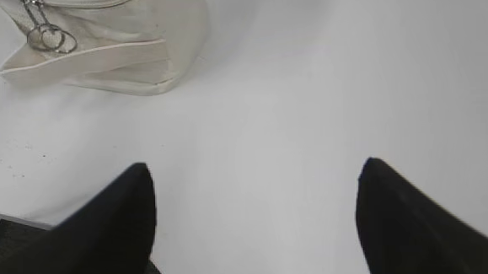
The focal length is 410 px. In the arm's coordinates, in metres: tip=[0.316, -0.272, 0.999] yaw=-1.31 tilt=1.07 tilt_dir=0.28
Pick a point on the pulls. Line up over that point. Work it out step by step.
Pulls: pixel (49, 35)
Spot straight below the gripper: below the image
Error right in the image ≈ -0.177 m
Error up in the image ≈ 0.214 m
Image right, in the arm's axes = (cos(yaw), sin(yaw)) = (cos(-1.31), sin(-1.31)) = (0.258, -0.966)
Image up, in the arm's axes = (-sin(yaw), cos(yaw)) = (0.966, 0.258)
Move = error right * image right + error up * image up = -0.177 * (0.258, -0.966) + 0.214 * (0.966, 0.258) = (0.161, 0.226) m
Goal = tip + move = (0.316, -0.272) + (0.161, 0.226) = (0.477, -0.046) m
Distance to move = sqrt(0.161^2 + 0.226^2) = 0.277 m
Lined up already (within 0.02 m)? 0.277 >= 0.02, so no
